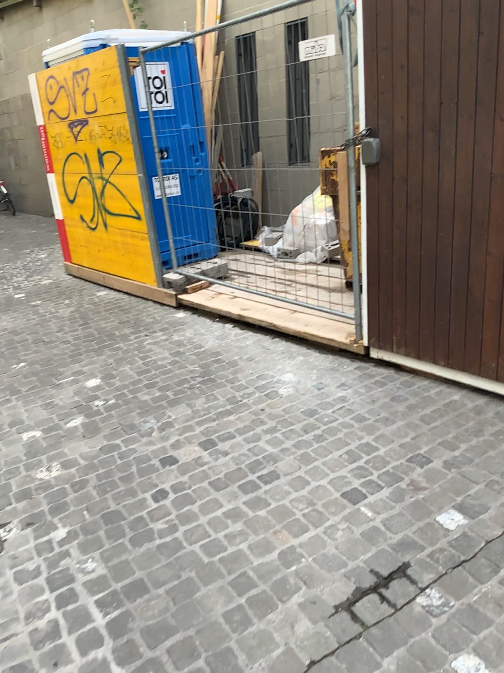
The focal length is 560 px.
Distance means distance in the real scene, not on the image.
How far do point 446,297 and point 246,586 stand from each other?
5.95ft

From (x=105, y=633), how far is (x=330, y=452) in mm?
1244

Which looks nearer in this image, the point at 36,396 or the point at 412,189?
the point at 412,189

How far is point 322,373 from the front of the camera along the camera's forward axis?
3.42 meters

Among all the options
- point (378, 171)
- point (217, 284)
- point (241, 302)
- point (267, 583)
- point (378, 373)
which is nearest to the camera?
point (267, 583)

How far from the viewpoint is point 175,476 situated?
8.43 ft

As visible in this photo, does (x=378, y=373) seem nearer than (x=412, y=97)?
No

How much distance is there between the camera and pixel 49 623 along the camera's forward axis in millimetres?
1871

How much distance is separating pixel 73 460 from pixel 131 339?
165cm

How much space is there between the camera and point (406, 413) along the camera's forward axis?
2883mm

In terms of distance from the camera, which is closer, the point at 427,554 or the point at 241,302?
the point at 427,554

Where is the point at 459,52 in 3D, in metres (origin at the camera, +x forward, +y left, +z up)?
(2.51, -0.94, 1.24)

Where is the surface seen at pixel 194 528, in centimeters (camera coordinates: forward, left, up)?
(223, 23, -79)

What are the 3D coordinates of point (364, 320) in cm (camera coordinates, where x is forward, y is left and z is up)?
(345, -70, 5)

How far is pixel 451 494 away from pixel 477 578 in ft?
1.41

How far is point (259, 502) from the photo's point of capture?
2340 millimetres

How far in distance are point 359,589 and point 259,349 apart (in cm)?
216

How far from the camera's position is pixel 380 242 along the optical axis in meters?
3.16

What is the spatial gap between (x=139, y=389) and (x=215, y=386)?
488mm

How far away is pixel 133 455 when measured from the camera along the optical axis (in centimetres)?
278

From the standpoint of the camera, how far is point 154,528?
2.25 m

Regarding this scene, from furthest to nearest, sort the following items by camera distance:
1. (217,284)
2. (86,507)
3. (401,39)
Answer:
(217,284) > (401,39) > (86,507)

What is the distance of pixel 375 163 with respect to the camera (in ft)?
9.92
